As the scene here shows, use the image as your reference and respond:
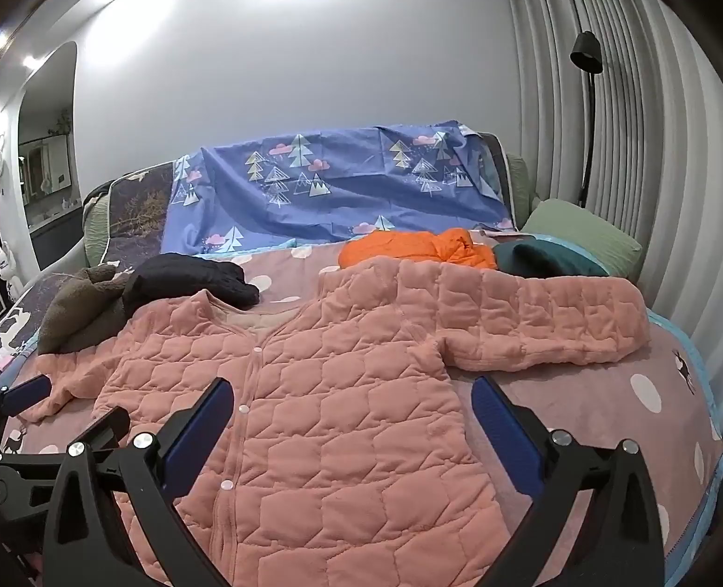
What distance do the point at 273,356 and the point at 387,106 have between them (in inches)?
50.69

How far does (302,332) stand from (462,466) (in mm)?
267

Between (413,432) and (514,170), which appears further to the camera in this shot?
(514,170)

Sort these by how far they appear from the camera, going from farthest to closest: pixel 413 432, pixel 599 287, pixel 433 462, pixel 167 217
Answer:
pixel 167 217 → pixel 599 287 → pixel 413 432 → pixel 433 462

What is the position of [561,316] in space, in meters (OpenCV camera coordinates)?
(0.273, 0.030, 0.323)

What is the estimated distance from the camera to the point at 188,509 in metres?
0.158

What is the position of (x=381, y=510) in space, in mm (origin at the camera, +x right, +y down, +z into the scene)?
(17, 167, 174)

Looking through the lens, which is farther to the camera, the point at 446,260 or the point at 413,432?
the point at 446,260

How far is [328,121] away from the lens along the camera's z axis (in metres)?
1.164

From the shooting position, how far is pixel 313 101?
111.8 centimetres

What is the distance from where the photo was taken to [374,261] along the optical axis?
15.99 inches

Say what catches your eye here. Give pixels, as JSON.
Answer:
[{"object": "bed", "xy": [637, 403]}]

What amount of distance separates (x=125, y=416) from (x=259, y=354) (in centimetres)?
24.2

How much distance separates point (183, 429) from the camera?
7.0 cm

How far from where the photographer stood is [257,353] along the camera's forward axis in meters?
0.357

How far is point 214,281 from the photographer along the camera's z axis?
1.506 feet

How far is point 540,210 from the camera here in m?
1.024

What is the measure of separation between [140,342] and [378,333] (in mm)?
368
